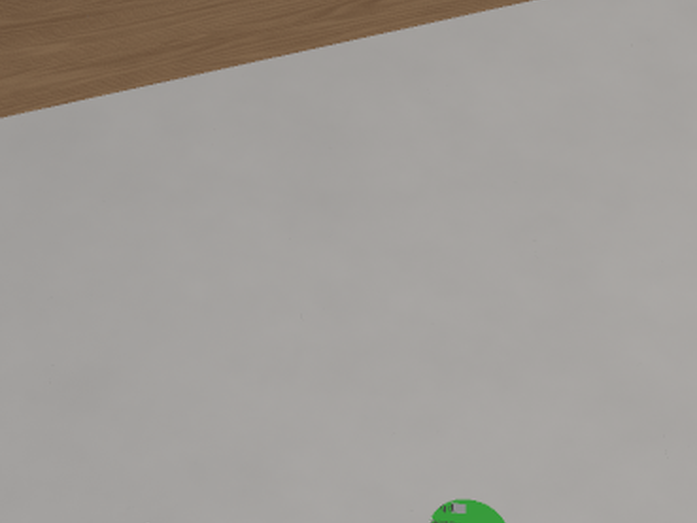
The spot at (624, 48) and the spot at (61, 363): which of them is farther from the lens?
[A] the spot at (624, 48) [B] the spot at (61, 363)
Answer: [A]
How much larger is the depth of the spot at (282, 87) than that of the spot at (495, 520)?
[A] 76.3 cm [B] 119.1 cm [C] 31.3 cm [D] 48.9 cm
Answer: [D]
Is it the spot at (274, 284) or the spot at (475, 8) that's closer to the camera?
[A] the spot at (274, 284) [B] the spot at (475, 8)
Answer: [A]
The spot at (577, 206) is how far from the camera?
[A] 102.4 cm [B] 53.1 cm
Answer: [A]
